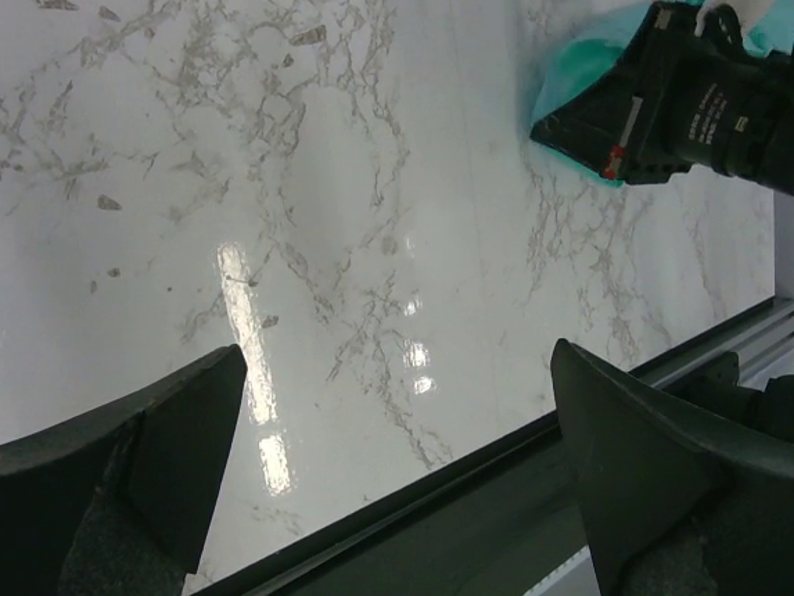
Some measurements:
What's the forward offset of the teal cloth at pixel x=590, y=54 from the fingertips along the tool axis, in centimeters?
29.4
How far do the fingertips need to slide left or right to match up with the teal cloth, in centimeters?
right: 14.0
